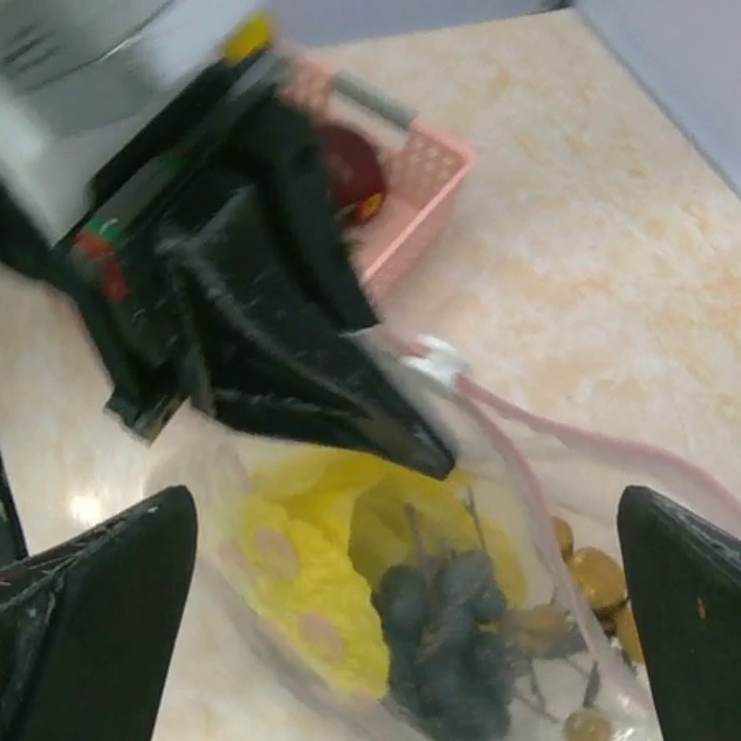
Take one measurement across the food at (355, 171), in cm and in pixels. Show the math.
Physical span ≈ 7.9 cm
Endpoints: (347, 126), (366, 222)
Span in the image = √((366 - 347)² + (222 - 126)²) = 98 px
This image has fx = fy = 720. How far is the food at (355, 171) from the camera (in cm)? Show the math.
Distance = focal length × physical span / span in the image = 720 × 7.9 / 98 = 58.0 cm
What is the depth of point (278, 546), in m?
0.291
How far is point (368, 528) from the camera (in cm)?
28.0
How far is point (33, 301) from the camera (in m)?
0.535
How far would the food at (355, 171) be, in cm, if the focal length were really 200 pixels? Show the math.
Distance = focal length × physical span / span in the image = 200 × 7.9 / 98 = 16.1 cm
